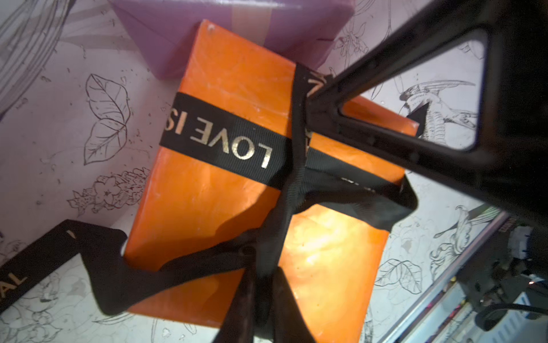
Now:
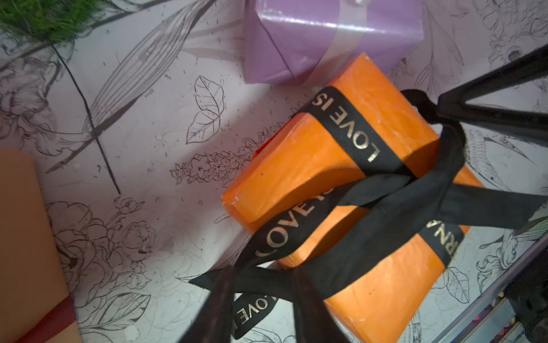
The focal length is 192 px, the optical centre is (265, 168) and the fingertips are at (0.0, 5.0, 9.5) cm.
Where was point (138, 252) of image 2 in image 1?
[40, 301]
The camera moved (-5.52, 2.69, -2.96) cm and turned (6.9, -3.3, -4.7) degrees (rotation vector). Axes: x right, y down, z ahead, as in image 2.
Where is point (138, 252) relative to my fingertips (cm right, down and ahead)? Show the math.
Match in image 1: (40, 301)
Lens distortion: small
Without the rotation = (40, 301) rotated by (-6.9, 3.3, 4.7) degrees = (36, 308)
Parallax in x = 36 - 138 = -102 px
Pixels from centre = 36 - 265 = -229 px
Depth = (focal length * move right - pixels from centre * move ahead) / parallax = (192 * (-5.52) - (-229) * (-2.96)) / (-102) = (-1059.84 - 677.84) / (-102) = -1737.68 / (-102) = 17.0 cm
Right of the camera ≈ -11.1 cm
Down from the camera ≈ 7.1 cm
From the fingertips = (right, down, depth) - fingertips = (-11.1, 7.1, 17.0) - (0.0, 5.0, 9.5) = (-11.1, 2.1, 7.5) cm
Between the fingers? no
